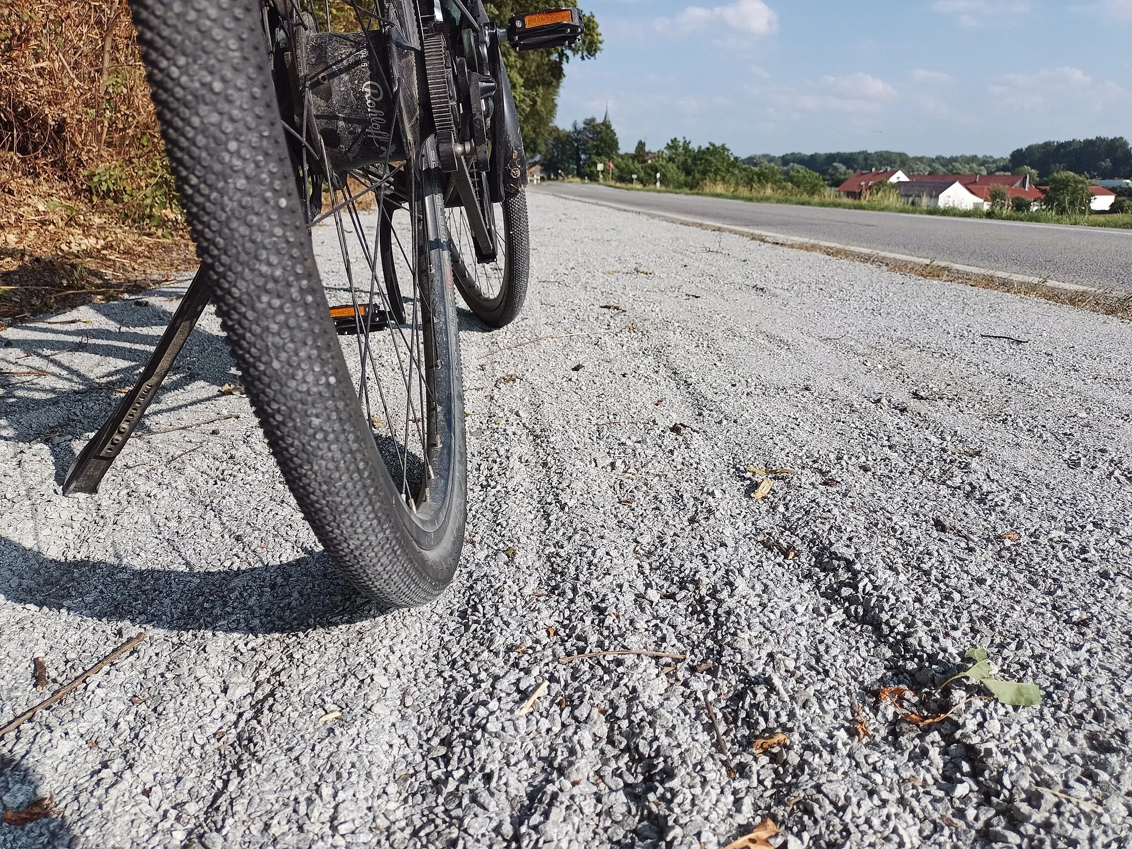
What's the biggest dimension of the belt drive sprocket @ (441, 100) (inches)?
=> about 6.8 in
